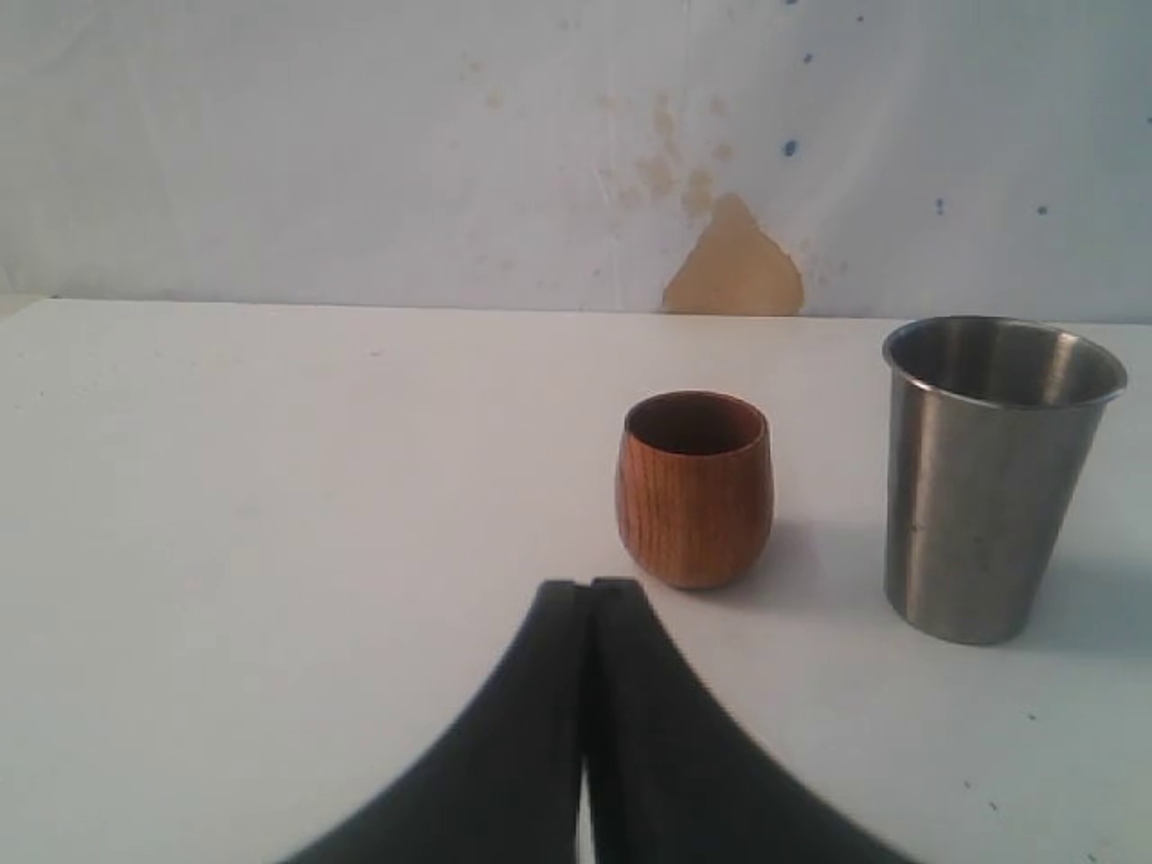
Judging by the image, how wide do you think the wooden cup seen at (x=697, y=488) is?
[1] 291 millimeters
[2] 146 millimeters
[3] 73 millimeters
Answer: [3]
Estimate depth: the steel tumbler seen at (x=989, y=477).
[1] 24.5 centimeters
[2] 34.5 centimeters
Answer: [2]
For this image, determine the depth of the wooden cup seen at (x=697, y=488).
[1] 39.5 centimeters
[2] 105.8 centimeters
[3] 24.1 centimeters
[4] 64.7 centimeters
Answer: [1]
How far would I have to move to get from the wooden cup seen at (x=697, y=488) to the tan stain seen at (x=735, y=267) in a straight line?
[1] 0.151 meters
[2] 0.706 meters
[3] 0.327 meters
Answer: [3]
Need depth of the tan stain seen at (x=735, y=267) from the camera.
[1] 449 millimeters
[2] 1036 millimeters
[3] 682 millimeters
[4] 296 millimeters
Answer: [3]
